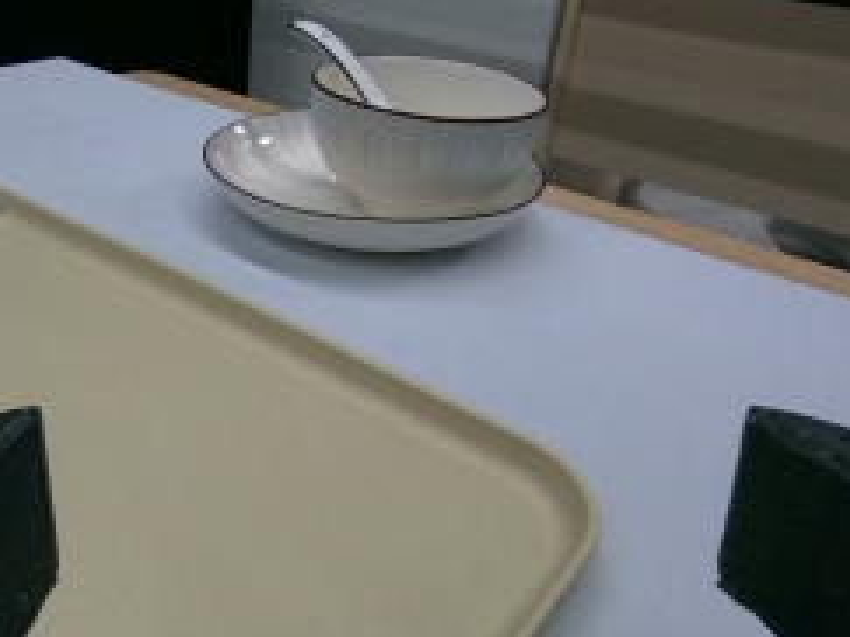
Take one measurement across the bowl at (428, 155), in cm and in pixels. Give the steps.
True span ≈ 10.2 cm
Edges: (316, 136), (536, 136)
Apparent span = 536 - 316 = 220 px
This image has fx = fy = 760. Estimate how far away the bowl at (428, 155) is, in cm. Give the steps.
Distance = focal length × true span / apparent span = 760 × 10.2 / 220 = 35.2 cm
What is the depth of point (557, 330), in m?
0.322
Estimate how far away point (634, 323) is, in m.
0.331
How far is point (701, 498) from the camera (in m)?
0.240
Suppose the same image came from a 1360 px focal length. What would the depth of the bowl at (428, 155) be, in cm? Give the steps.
Distance = focal length × true span / apparent span = 1360 × 10.2 / 220 = 63.1 cm
